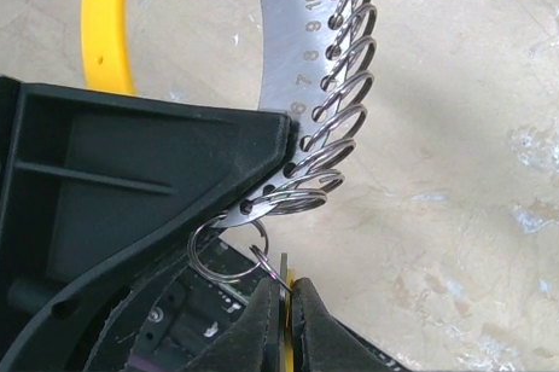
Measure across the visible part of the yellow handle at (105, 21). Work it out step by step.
Physical size ≈ 1.5 cm
Opposite edges: (81, 23), (126, 21)
Apparent size = √((126 - 81)² + (23 - 21)²) = 45 px
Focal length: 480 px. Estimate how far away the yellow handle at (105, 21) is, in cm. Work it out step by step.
Depth = focal length × physical size / apparent size = 480 × 1.5 / 45 = 16.0 cm
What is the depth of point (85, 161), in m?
0.14
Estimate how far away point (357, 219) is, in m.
0.36
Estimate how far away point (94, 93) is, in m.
0.13
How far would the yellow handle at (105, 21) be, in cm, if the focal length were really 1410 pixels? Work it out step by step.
Depth = focal length × physical size / apparent size = 1410 × 1.5 / 45 = 47.0 cm
